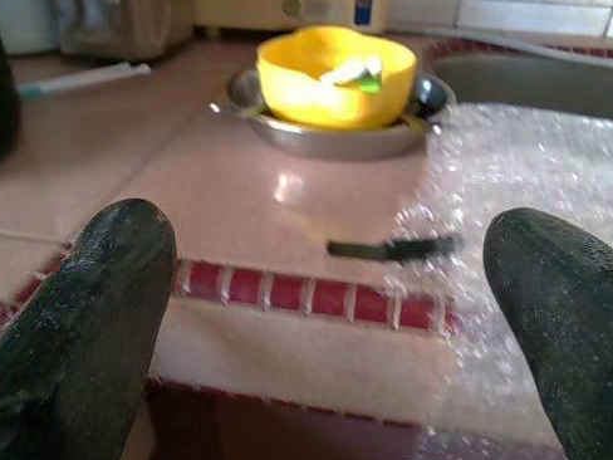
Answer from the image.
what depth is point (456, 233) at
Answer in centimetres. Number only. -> 23.9
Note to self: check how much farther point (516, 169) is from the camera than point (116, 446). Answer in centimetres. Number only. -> 19.7
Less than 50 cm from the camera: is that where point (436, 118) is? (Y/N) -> Y
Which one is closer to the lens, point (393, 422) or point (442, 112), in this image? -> point (393, 422)
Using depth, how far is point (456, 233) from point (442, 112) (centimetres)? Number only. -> 11.9
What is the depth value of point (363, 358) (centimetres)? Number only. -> 23.8
